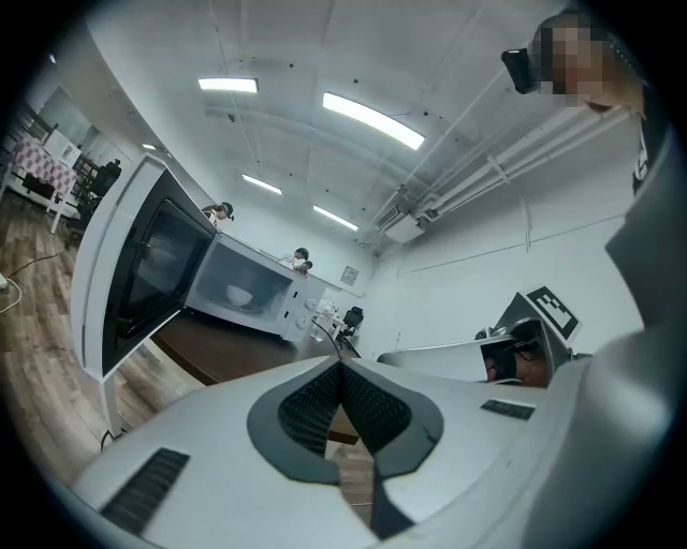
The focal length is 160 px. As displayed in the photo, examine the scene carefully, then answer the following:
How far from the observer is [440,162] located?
1.955 m

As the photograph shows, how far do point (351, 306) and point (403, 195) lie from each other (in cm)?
328.3

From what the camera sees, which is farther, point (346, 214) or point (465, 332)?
point (346, 214)

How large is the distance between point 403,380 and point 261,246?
495.6 cm

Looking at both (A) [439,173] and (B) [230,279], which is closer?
(B) [230,279]

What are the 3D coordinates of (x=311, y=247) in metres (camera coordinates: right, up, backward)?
(-0.894, 0.824, -4.663)

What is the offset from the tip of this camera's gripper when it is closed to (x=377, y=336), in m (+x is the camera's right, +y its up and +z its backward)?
(0.705, -1.195, -3.033)

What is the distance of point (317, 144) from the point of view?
2351 millimetres

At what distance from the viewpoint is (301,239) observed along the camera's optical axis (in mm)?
4615

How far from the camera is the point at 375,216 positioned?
3.758m

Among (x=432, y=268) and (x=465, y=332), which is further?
(x=432, y=268)

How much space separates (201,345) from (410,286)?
9.979ft

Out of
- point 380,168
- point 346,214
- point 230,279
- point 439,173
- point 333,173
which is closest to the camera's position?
point 230,279

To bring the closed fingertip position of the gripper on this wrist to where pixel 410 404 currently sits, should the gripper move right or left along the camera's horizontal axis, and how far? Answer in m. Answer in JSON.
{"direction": "right", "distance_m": 0.019}

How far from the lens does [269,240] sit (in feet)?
14.469

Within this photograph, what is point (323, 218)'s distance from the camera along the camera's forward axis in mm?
4605

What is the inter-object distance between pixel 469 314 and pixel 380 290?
8.412 ft

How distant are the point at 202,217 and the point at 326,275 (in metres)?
4.480

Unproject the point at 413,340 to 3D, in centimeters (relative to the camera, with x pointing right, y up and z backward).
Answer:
(104.1, -95.5, -215.3)

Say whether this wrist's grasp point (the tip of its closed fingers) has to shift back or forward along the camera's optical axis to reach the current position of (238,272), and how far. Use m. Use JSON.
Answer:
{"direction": "forward", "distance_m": 0.336}

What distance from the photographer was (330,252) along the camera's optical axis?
15.666 feet

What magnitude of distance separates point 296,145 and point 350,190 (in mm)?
1470

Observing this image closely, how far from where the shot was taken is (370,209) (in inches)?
145.38

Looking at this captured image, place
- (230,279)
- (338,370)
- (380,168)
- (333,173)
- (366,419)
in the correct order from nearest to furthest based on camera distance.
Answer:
(366,419), (338,370), (230,279), (380,168), (333,173)

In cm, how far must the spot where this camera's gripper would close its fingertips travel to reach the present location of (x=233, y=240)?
46.4

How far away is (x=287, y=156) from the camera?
2.977m

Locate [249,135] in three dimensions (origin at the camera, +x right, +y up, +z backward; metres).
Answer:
(-2.017, 3.048, -2.578)
